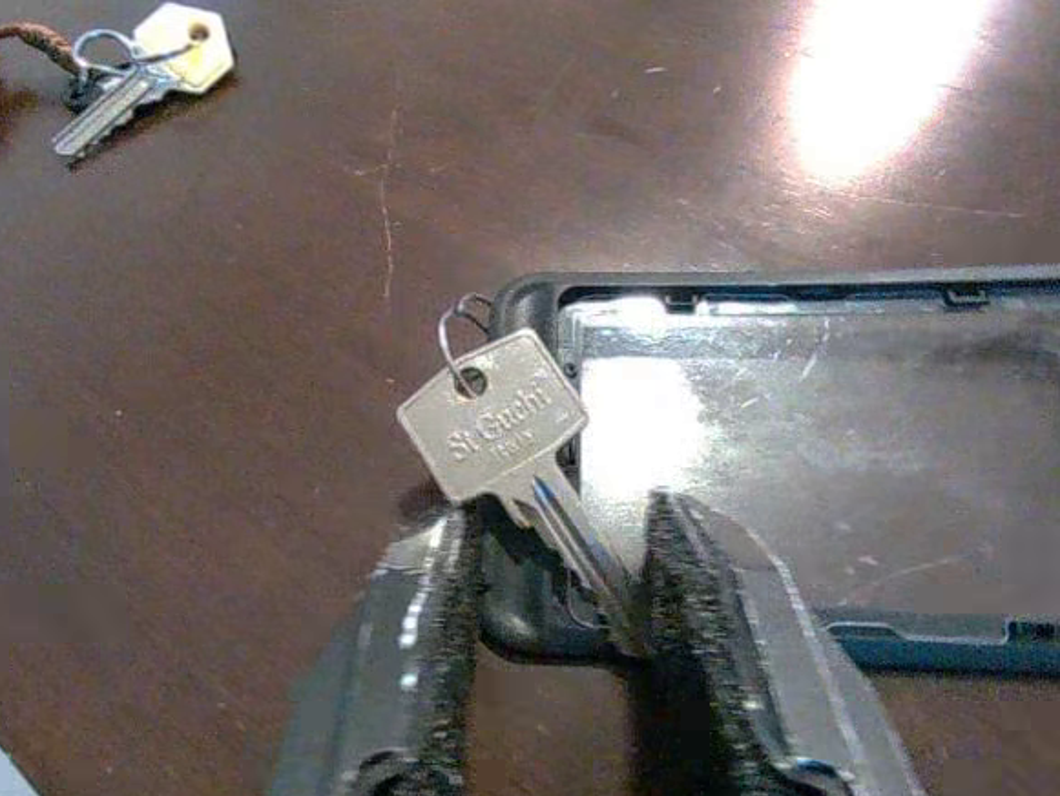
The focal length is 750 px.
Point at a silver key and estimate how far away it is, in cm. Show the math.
Pixel: (489, 442)
Opposite edges: (456, 360), (648, 649)
Apparent size = √((648 - 456)² + (649 - 360)²) = 347 px
True size ≈ 5.1 cm
Depth = focal length · true size / apparent size = 750 · 5.1 / 347 = 11.0 cm
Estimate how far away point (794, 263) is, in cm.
14.6
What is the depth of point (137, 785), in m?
0.113
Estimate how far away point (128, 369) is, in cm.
15.7
